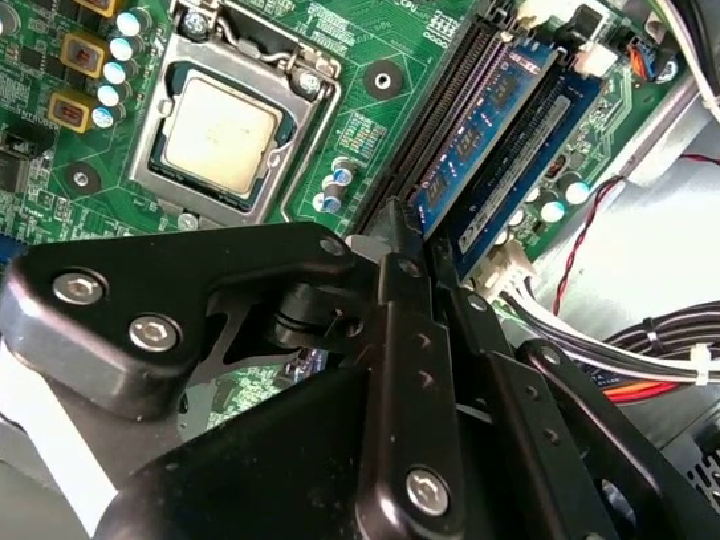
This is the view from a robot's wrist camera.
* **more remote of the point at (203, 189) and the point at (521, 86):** The point at (203, 189).
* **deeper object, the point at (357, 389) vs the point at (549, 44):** The point at (549, 44).
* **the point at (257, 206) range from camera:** 17.7cm.
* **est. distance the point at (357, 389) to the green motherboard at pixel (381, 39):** 11.0cm.
